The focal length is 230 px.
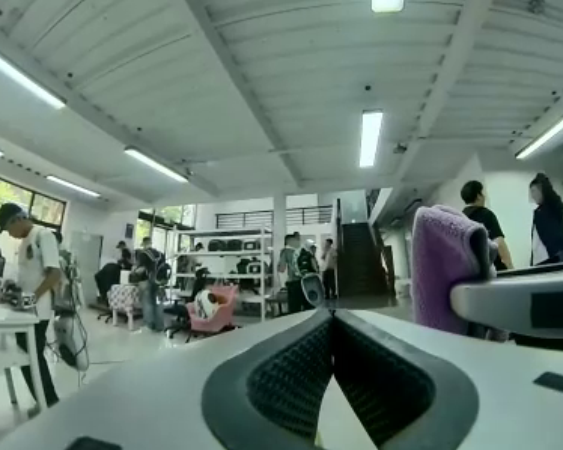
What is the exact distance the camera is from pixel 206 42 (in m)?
1.57

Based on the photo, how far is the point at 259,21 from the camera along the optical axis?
1539 millimetres

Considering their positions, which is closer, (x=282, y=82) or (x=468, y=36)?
(x=468, y=36)

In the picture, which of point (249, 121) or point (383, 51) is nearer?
point (383, 51)

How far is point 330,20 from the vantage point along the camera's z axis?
4.790ft

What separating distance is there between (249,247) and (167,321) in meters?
2.18

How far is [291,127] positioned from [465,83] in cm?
242.5

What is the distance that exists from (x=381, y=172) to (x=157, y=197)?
17.741ft

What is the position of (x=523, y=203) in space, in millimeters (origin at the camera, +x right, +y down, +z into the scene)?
(4336, -268, 2695)

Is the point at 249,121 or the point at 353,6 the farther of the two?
the point at 249,121

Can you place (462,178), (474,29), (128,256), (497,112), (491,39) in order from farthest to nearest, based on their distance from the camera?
(128,256), (462,178), (497,112), (491,39), (474,29)

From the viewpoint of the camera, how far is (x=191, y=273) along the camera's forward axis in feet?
16.16

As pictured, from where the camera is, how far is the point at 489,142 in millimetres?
2777

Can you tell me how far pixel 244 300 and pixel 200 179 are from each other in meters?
2.58

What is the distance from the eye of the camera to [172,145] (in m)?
3.55

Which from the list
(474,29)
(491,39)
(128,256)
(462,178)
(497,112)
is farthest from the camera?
(128,256)

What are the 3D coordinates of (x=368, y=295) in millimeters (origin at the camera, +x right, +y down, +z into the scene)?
(2222, 1925, 5627)

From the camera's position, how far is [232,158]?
385.9 cm

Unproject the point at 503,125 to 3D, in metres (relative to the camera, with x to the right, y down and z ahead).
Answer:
(3.549, -1.574, 2.367)

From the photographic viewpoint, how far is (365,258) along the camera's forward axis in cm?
578.0

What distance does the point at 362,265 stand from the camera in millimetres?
5792

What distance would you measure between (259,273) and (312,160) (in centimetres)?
242.6

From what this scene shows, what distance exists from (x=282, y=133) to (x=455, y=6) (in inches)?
105.14
